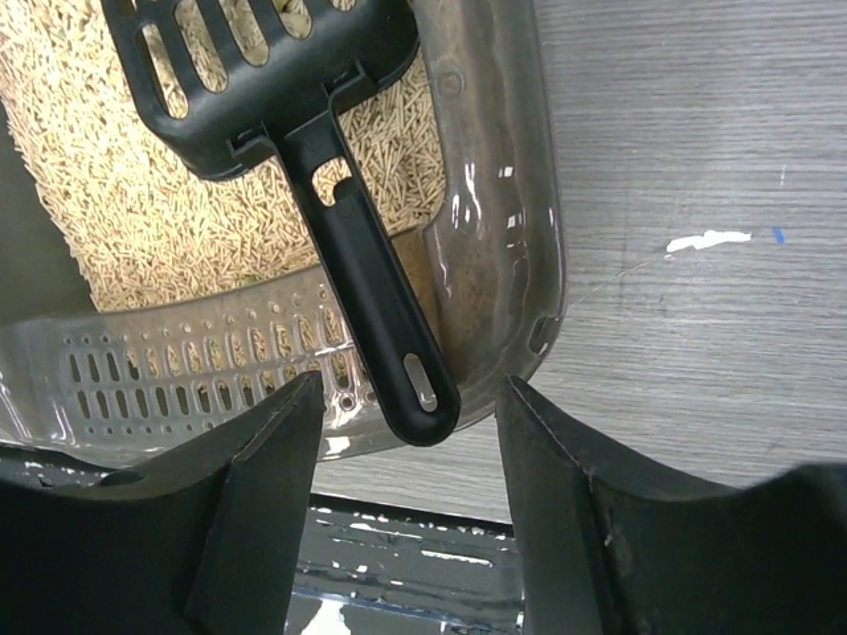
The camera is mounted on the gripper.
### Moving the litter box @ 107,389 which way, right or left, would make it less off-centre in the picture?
right

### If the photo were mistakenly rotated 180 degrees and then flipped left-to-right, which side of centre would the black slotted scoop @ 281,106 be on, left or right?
left

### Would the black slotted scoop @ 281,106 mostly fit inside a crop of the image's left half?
yes

